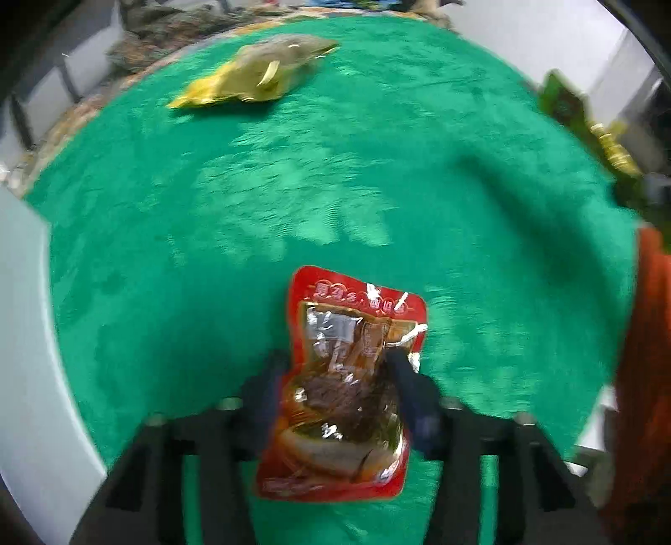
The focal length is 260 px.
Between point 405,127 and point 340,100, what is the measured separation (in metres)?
0.065

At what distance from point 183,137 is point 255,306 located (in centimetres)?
17.6

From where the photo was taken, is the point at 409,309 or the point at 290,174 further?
the point at 290,174

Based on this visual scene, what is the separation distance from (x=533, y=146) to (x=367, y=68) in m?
0.215

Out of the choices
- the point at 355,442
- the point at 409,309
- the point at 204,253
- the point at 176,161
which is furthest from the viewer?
the point at 176,161

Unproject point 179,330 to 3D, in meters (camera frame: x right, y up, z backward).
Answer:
(-0.089, -0.024, -0.125)

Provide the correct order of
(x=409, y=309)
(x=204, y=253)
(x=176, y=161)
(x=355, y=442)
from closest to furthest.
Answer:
1. (x=355, y=442)
2. (x=409, y=309)
3. (x=204, y=253)
4. (x=176, y=161)

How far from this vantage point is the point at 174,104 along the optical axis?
0.557 feet

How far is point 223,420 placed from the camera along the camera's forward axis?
0.068 metres

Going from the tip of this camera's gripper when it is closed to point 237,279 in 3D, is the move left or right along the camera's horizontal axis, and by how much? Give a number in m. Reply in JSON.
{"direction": "left", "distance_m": 0.055}

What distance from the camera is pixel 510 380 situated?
126 mm

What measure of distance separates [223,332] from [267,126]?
0.532 feet

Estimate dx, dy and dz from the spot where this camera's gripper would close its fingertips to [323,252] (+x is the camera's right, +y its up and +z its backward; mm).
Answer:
(-8, 55, -12)

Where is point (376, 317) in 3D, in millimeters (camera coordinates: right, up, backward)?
(17, -12, -111)

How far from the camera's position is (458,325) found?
0.442 feet

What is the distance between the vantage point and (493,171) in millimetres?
175

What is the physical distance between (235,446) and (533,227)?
0.769 feet

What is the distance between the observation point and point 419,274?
14.2 cm

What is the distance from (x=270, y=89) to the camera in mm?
156

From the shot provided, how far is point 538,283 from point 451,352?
0.093 m

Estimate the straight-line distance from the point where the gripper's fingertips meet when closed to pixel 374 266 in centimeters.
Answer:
5.2

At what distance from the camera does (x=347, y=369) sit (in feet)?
0.339

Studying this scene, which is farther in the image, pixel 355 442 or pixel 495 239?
pixel 495 239

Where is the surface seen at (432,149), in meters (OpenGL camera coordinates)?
(0.075, 0.111, -0.175)

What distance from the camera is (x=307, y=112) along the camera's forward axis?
181 millimetres

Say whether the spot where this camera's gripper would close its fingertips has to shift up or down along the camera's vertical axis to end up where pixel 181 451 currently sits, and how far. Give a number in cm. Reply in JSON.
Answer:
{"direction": "down", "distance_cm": 1.9}

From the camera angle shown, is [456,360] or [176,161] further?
[176,161]
